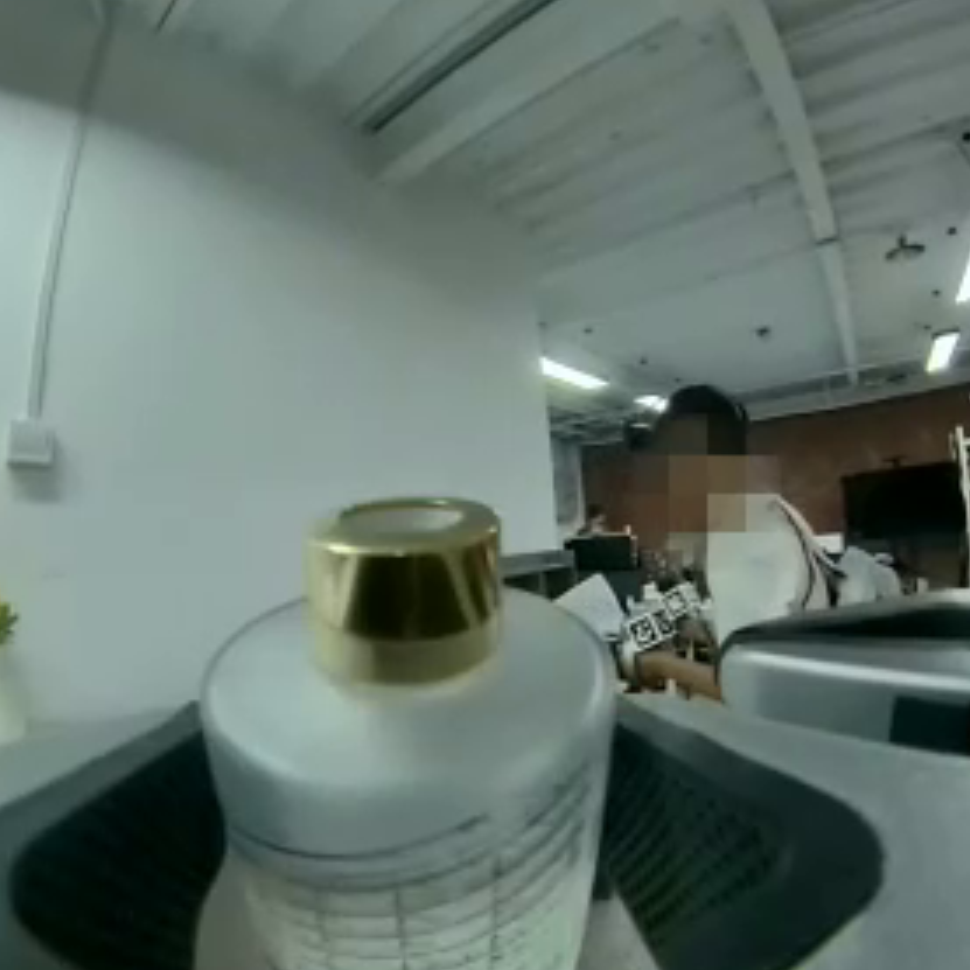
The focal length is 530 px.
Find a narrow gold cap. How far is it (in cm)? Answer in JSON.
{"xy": [400, 576], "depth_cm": 6.4}
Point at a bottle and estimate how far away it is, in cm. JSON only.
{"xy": [407, 733], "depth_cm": 6.4}
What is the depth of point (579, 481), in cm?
464.5
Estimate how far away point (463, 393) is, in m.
1.90
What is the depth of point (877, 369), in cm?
416.9
